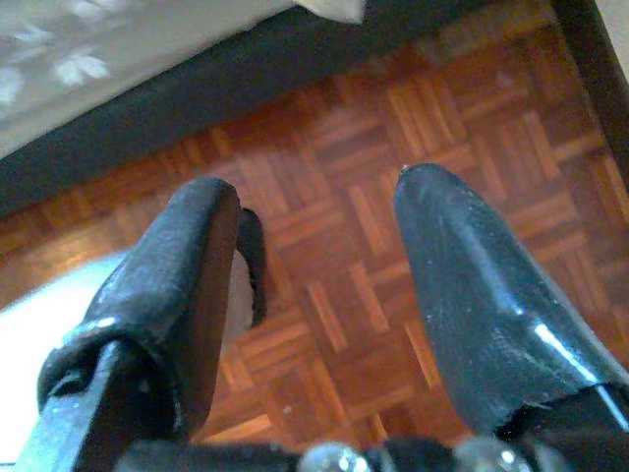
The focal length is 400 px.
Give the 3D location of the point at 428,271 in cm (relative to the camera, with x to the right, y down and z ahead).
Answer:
(2.3, 0.8, 7.8)

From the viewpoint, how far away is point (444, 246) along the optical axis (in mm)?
70

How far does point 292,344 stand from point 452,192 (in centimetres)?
63.9

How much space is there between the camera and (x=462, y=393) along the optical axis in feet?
0.217

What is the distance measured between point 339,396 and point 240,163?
438mm

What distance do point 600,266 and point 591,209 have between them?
0.331ft

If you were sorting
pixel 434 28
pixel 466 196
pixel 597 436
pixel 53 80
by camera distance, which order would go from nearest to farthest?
pixel 597 436, pixel 466 196, pixel 53 80, pixel 434 28

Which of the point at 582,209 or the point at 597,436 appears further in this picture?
the point at 582,209

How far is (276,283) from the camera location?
0.671 meters

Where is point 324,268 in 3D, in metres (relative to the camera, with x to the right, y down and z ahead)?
(0.021, 0.066, 0.669)

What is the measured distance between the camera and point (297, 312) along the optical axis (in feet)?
2.210

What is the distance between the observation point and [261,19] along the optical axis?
0.374 m

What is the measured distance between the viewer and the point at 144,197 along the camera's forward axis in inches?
26.07

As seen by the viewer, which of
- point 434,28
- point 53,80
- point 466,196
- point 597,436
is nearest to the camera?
point 597,436

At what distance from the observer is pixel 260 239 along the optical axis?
2.173 ft

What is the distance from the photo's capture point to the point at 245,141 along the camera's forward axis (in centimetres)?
65.7

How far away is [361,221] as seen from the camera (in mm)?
665

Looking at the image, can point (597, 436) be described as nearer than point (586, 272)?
Yes

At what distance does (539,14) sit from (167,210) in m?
0.782

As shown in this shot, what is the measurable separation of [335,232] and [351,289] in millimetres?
101

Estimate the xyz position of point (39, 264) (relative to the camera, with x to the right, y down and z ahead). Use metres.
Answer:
(-0.469, 0.058, 0.671)

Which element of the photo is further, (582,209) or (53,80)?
(582,209)

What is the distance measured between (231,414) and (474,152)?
0.620m
